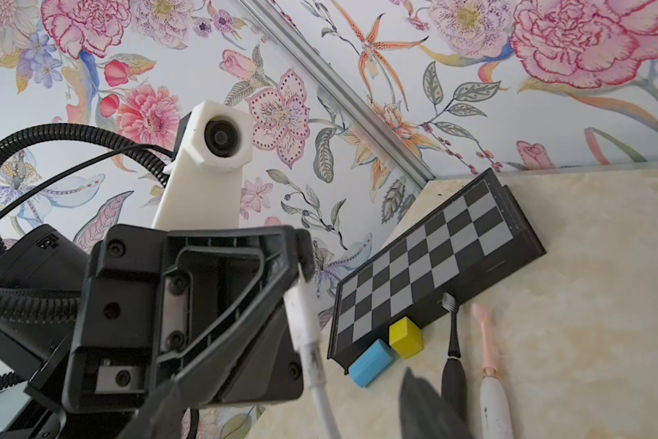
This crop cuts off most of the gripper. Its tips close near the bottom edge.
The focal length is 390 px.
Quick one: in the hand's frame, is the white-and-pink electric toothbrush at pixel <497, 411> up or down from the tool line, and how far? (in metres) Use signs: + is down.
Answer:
0.239
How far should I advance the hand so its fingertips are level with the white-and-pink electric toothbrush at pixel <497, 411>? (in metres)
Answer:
0.167
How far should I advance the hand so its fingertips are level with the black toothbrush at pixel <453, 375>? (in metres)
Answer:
0.214
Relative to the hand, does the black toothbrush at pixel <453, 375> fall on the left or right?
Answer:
right
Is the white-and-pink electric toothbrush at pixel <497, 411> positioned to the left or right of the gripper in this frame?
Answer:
right
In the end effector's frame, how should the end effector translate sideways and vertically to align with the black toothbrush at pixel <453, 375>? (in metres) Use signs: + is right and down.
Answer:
(0.160, 0.255)
